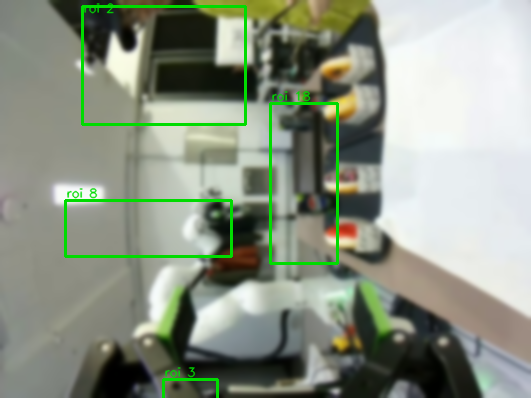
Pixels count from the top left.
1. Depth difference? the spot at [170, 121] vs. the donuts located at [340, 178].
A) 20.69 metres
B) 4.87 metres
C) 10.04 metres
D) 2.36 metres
D
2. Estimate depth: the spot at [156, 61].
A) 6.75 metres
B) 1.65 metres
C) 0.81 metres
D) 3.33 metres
D
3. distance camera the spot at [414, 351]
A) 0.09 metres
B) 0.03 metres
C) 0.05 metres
A
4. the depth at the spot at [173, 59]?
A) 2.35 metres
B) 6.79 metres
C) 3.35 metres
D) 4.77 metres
C
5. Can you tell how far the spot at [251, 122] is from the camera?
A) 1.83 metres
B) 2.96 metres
B
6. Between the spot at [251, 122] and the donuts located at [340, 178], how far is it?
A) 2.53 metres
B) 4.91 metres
A
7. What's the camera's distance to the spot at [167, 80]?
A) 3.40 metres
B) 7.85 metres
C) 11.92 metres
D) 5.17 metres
A
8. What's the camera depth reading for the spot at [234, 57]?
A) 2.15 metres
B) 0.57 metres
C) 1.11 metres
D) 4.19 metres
A
